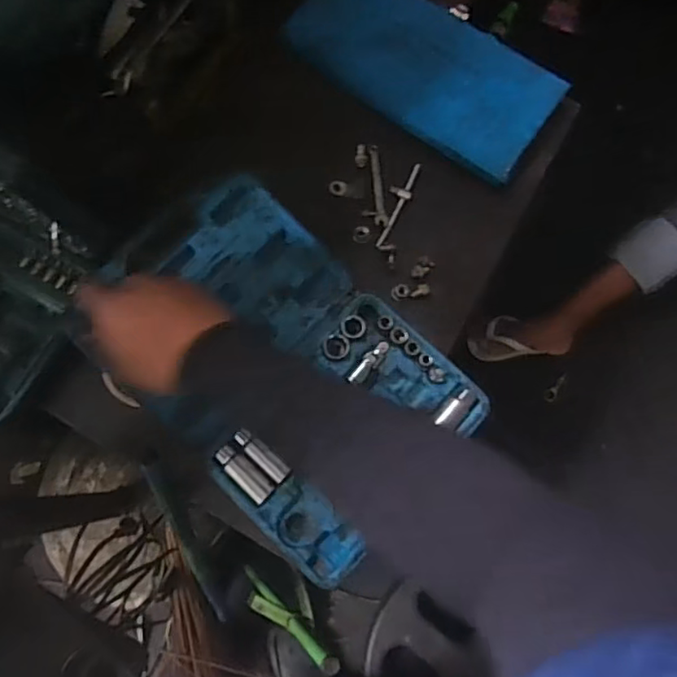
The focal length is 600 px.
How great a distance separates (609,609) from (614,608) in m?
0.01

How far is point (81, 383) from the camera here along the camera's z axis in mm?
585

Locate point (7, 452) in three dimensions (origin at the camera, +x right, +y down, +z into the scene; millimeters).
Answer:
(-635, 218, 1123)

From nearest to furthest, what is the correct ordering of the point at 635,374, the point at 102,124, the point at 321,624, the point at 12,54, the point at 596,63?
the point at 12,54 → the point at 102,124 → the point at 321,624 → the point at 635,374 → the point at 596,63

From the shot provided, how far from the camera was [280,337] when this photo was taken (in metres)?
0.61

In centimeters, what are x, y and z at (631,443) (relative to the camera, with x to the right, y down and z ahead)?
(68.9, 24.6, 146.6)

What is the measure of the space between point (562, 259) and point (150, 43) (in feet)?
4.74

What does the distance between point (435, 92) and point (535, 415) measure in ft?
3.31

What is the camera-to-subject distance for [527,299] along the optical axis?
1869 mm

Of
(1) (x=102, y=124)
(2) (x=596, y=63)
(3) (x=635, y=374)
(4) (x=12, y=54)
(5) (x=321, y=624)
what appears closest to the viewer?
(4) (x=12, y=54)

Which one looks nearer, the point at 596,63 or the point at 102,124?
the point at 102,124

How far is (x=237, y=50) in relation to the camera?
27.28 inches

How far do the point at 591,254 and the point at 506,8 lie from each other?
0.72 m

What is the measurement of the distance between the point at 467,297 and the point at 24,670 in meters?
0.52

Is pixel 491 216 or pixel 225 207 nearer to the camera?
pixel 225 207

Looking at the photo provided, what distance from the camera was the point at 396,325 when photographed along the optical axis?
2.028ft

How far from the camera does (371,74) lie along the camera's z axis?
2.282 feet

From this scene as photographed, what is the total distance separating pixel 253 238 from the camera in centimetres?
61.7

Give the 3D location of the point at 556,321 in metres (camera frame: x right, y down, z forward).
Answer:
(0.495, -0.041, 1.387)

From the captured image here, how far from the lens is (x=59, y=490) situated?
109.6 cm

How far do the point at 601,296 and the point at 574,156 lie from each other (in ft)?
1.89

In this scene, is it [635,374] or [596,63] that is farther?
[596,63]

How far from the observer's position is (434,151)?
682 mm
